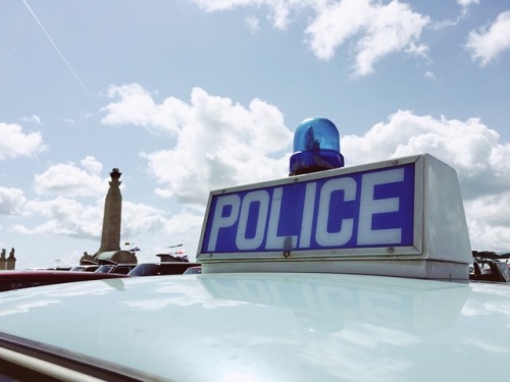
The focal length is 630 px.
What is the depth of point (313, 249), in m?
1.586
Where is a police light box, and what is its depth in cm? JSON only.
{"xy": [344, 223], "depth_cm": 157.5}
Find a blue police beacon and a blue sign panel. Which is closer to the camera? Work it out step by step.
Blue police beacon: at (315, 147), depth ≈ 185.0 cm
Blue sign panel: at (314, 214), depth ≈ 162.1 cm
Depths: 162.1 < 185.0
Answer: blue sign panel
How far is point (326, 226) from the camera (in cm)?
159.2
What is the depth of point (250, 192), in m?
1.771
